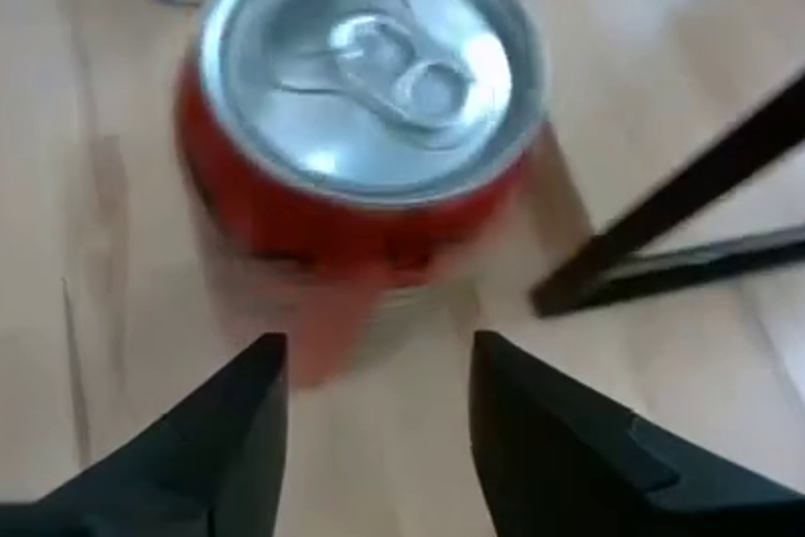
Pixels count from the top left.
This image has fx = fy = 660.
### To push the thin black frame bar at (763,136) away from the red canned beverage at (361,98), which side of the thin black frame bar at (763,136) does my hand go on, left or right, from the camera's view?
left

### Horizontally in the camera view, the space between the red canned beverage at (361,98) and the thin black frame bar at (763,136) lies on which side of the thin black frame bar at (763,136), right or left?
left

